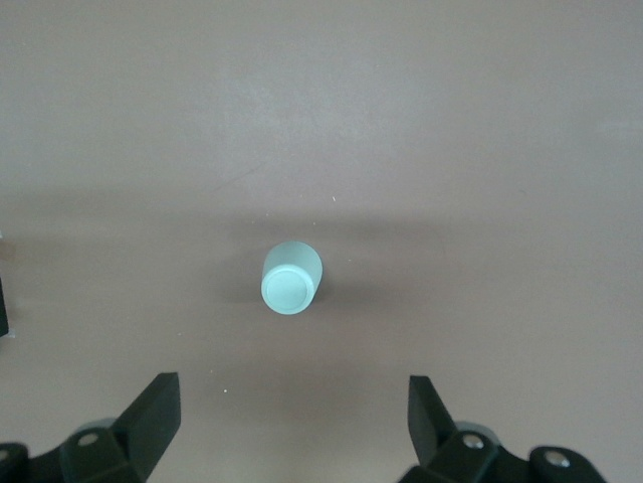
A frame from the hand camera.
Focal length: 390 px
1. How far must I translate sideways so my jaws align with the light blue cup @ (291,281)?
Roughly 2.1 centimetres to the left for the light blue cup @ (291,281).
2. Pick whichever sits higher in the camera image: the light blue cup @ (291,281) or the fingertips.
The light blue cup @ (291,281) is higher in the camera image.
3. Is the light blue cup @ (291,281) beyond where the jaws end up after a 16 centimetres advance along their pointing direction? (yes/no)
yes
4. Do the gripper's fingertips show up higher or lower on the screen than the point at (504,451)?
In the picture, the gripper's fingertips appear higher than the point at (504,451).
